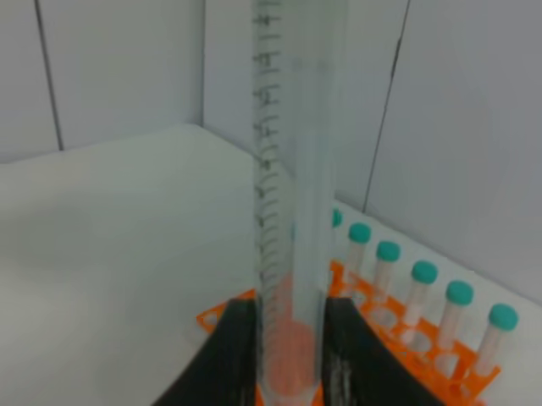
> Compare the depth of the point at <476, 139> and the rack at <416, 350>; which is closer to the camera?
Closer: the rack at <416, 350>
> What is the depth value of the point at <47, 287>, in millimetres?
It's about 579 mm away.
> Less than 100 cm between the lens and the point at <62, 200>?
Yes
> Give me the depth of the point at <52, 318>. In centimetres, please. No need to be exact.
Its depth is about 54 cm.
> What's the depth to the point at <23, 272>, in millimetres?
I'd estimate 597 mm.
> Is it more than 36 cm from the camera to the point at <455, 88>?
Yes
